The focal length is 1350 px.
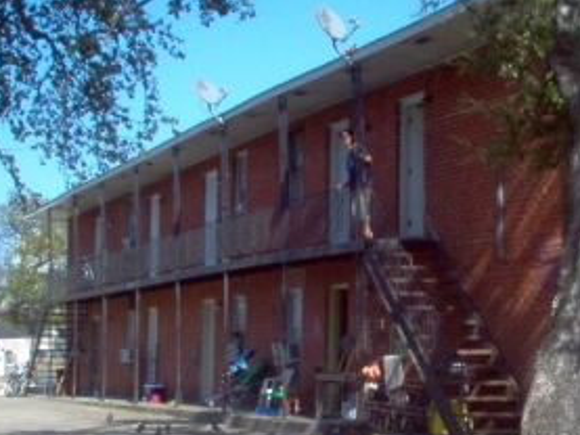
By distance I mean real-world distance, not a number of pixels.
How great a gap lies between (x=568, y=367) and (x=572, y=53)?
8.69 feet

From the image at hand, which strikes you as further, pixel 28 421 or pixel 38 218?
pixel 38 218

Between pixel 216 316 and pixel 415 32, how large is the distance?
12920 millimetres

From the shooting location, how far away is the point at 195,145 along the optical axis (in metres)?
28.4

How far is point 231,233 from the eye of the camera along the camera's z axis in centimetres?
2523

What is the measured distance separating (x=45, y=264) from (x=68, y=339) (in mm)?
18647

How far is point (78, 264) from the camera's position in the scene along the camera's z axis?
36.6 meters

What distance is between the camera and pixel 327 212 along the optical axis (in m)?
21.7

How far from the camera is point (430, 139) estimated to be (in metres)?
20.5

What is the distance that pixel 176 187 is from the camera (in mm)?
27998

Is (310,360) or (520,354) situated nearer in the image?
(520,354)

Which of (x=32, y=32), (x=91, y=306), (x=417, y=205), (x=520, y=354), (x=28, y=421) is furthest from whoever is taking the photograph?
(x=91, y=306)

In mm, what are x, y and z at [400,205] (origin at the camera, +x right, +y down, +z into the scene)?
(1759, -184, 21453)

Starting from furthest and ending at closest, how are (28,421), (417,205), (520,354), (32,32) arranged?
(28,421) → (417,205) → (520,354) → (32,32)

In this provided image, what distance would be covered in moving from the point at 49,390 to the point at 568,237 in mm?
31132

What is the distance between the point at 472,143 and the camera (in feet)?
61.4

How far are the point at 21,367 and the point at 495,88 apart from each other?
32.3 meters

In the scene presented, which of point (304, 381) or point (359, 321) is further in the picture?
point (304, 381)

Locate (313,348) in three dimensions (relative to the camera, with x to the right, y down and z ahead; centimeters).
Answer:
(42, 237, 2453)

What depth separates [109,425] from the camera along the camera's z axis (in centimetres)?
2551

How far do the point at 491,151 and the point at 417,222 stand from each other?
5814mm

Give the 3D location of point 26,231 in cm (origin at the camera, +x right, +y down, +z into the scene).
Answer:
(-1114, 60, 5867)

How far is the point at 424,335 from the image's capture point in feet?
60.4
